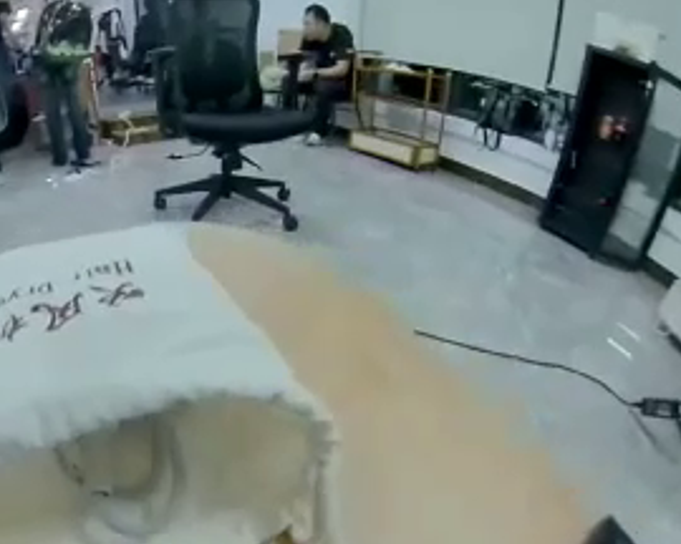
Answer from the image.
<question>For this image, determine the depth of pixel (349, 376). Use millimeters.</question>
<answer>286 mm</answer>
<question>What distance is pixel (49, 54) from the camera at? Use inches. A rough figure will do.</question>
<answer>83 in</answer>
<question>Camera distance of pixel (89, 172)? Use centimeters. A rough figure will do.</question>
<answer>226 cm</answer>
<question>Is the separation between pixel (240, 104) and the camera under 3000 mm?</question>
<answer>yes</answer>
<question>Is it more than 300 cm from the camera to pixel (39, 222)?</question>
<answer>no</answer>
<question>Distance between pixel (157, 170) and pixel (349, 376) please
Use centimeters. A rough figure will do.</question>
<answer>252 cm</answer>
